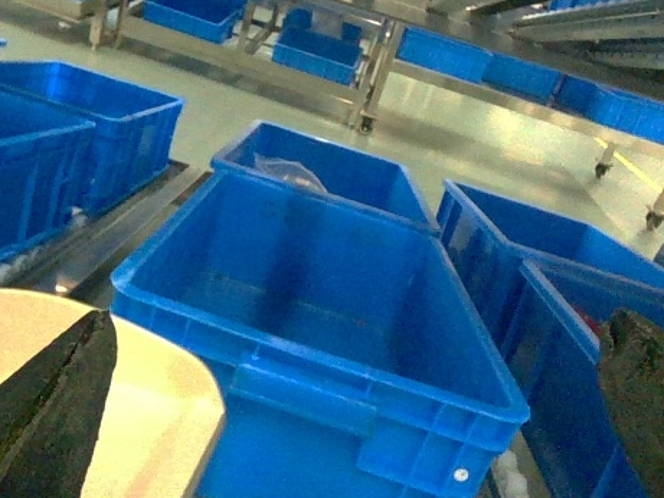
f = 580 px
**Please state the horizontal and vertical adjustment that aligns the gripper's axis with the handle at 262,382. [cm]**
left: 2.4 centimeters; down: 24.6 centimeters

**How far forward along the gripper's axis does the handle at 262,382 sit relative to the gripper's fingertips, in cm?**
about 18.8 centimeters

